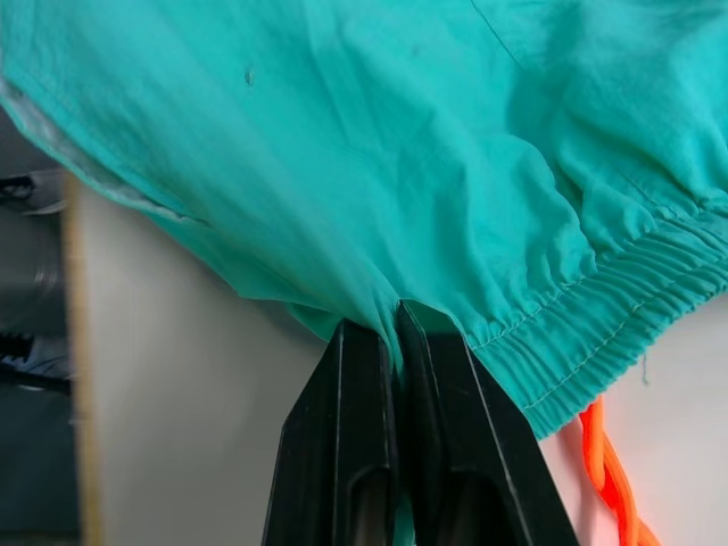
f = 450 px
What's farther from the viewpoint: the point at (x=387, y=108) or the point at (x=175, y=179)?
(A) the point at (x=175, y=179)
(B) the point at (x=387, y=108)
B
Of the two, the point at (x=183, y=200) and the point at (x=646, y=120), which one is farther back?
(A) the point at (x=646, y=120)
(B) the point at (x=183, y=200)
A
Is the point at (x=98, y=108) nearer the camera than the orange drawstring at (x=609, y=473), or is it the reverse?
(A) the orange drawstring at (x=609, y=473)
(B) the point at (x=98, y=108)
B
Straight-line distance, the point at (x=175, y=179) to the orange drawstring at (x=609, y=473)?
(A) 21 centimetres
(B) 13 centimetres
B
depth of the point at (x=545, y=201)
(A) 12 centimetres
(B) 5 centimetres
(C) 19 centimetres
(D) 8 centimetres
A
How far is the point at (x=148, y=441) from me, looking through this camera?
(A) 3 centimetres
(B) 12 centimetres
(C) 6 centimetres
B
